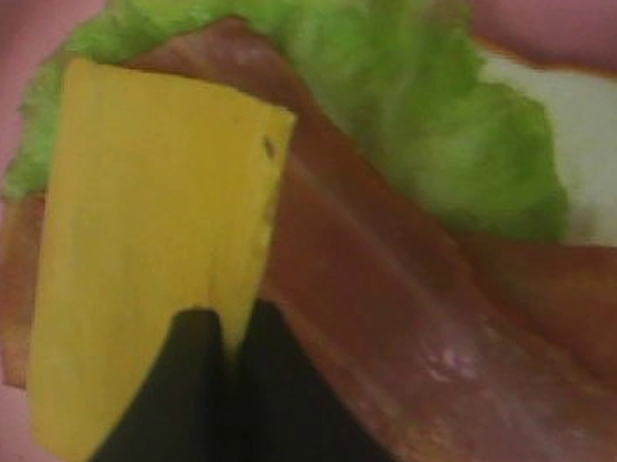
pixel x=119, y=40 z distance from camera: 18 centimeters
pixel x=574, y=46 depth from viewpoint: 19 centimeters
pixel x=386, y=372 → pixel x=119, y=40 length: 9 centimeters
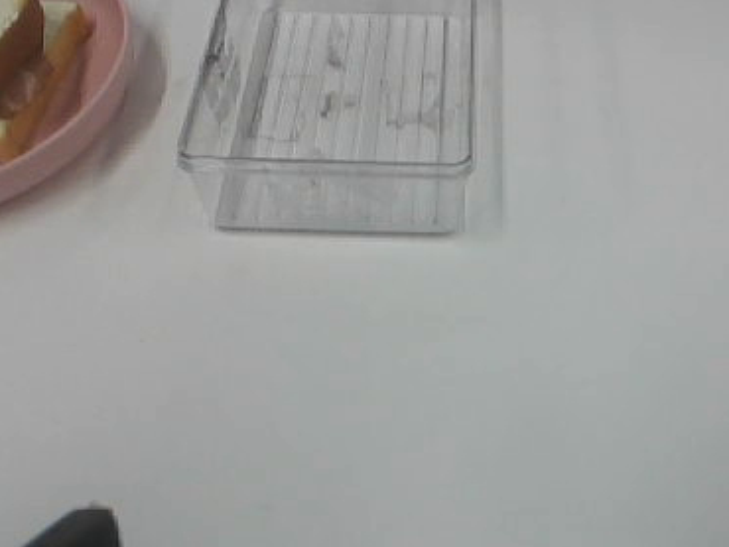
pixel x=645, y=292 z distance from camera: 44 centimeters
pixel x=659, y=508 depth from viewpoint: 37 centimeters
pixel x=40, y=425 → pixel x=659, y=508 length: 25 centimeters
